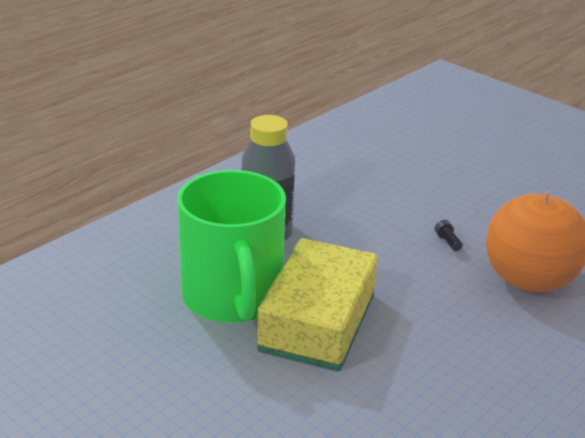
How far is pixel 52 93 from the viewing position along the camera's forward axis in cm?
315.5

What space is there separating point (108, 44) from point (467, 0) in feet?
5.07

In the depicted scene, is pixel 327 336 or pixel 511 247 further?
pixel 511 247

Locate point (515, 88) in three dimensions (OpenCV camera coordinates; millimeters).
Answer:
(258, -150, 1092)

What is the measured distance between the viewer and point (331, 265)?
0.72 m

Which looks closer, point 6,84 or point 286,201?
point 286,201

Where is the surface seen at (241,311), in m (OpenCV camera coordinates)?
(-0.036, 0.066, 0.679)

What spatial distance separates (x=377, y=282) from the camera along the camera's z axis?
771 mm

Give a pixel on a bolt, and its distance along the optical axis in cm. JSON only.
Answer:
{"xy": [448, 234], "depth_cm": 81.2}

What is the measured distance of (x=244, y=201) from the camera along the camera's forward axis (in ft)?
2.47

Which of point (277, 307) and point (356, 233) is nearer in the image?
point (277, 307)

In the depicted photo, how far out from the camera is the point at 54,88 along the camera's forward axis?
318.5 centimetres

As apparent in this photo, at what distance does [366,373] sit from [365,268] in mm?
83

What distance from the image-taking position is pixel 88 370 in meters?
0.67

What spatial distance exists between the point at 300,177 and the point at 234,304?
0.746 feet

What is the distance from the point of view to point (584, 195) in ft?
2.94

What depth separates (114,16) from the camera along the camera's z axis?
3.75 m

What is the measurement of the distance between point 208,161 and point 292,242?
201.0 cm
